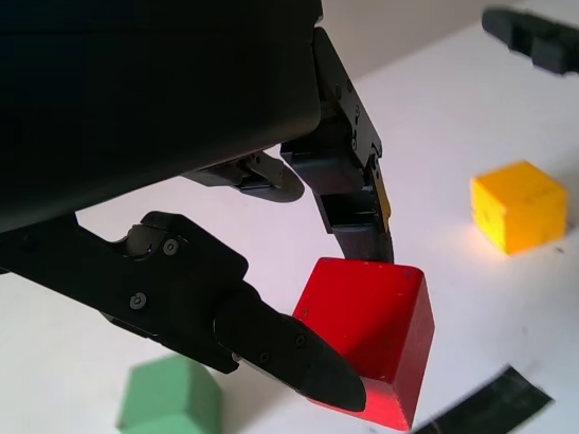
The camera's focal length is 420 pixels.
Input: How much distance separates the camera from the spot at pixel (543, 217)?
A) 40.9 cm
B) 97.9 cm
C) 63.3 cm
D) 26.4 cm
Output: D)
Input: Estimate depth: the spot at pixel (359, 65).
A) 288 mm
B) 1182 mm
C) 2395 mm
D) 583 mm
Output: D)
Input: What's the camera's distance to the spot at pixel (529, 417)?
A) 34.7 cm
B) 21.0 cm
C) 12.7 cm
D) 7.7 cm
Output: B)
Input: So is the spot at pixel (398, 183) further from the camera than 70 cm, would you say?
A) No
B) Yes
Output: A)
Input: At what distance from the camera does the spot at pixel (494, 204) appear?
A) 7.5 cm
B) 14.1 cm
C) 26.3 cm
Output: C)
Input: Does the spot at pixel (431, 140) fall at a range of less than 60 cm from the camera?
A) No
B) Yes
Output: B)
